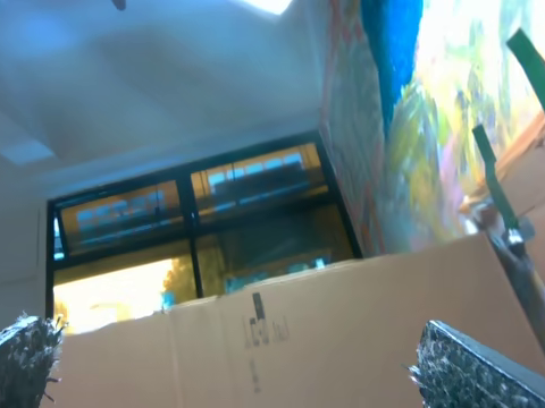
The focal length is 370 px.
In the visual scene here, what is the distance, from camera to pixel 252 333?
2.995 feet

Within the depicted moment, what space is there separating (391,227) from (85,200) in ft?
9.043

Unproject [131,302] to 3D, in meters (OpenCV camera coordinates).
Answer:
(-1.170, 0.812, 2.955)

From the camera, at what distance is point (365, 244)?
98.16 inches

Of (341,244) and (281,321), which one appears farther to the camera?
(341,244)

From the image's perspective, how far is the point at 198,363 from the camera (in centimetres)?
89.9

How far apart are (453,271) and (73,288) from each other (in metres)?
3.089

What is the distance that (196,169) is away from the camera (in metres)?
3.259

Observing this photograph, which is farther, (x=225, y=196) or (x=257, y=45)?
(x=225, y=196)

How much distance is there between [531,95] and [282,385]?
2.671ft

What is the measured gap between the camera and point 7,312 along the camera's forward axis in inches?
112.84

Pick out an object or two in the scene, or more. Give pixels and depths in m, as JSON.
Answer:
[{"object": "cardboard box", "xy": [336, 317], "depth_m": 0.904}]

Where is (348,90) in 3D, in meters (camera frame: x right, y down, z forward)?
(0.408, -0.624, 2.050)

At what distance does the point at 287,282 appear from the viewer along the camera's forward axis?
95.1cm

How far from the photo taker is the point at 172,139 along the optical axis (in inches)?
114.33

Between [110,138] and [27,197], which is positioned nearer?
[110,138]

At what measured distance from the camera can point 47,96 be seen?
233.4 cm

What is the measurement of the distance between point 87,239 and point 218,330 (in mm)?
2737
